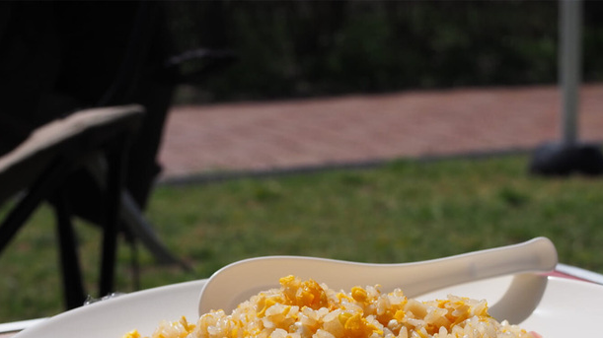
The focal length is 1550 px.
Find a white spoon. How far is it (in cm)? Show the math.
Position in the image: (395, 275)
Opposite edges: (208, 281), (555, 266)
Apparent size = sqrt((555 - 208)^2 + (281 - 266)^2) = 347 px
Physical size ≈ 13.6 cm
Distance from the camera = focal length * physical size / apparent size = 1550 * 13.6 / 347 = 60.7 cm
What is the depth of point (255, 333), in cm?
50.0
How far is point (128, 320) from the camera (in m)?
0.596
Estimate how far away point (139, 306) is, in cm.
60.5
